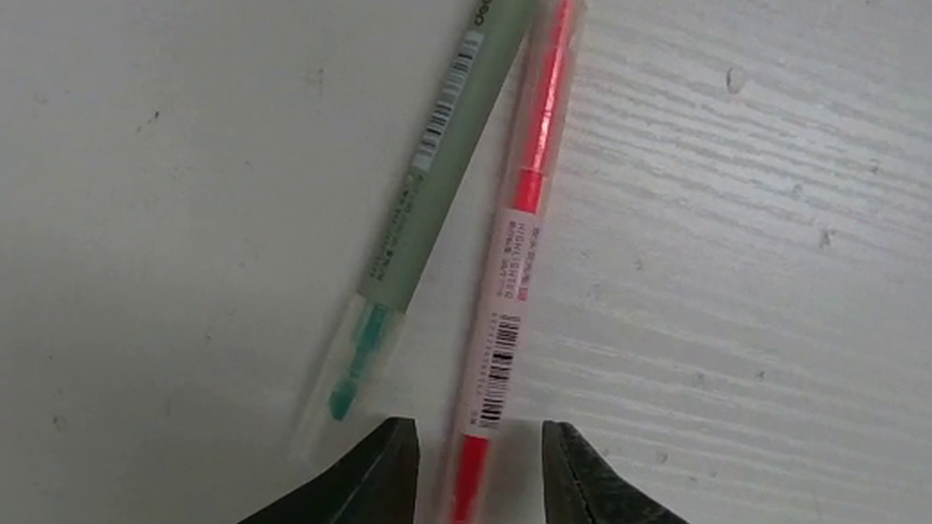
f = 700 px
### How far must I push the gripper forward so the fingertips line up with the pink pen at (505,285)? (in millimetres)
27 millimetres.

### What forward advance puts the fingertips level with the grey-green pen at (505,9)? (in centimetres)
6.6 centimetres.

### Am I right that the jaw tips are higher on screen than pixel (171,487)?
Yes.

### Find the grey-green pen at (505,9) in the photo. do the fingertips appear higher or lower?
Lower.

